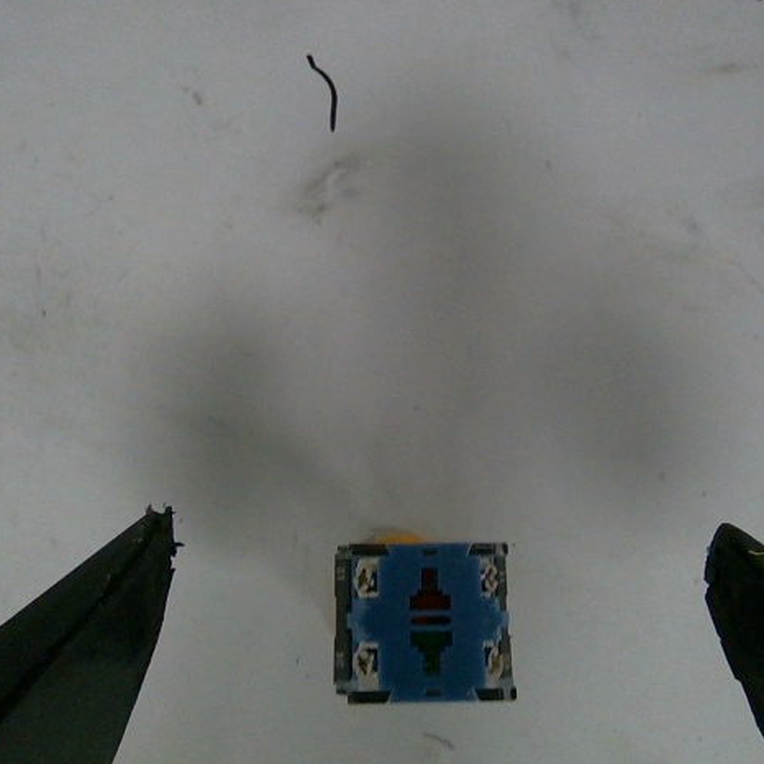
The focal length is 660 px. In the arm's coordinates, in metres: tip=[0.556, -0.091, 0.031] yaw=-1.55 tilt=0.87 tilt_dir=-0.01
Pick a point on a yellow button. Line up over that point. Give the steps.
Yellow button: pixel (425, 620)
Going straight down, the gripper lands at: (411, 538)
Offset right in the picture ≈ 0.003 m
Offset up in the picture ≈ -0.015 m
Picture right, in the arm's axes = (cos(yaw), sin(yaw)) = (cos(-1.55), sin(-1.55)) = (0.021, -1.000)
Picture up, in the arm's axes = (-sin(yaw), cos(yaw)) = (1.000, 0.021)
Move = offset right × picture right + offset up × picture up = 0.003 × (0.021, -1.000) + (-0.015) × (1.000, 0.021) = (-0.015, -0.003) m
Target = tip + move = (0.556, -0.091) + (-0.015, -0.003) = (0.541, -0.094) m
Distance to move = √((-0.015)² + (-0.003)²) = 0.015 m
Lined up to begin with (within 0.02 m)? 0.015 < 0.02, so yes
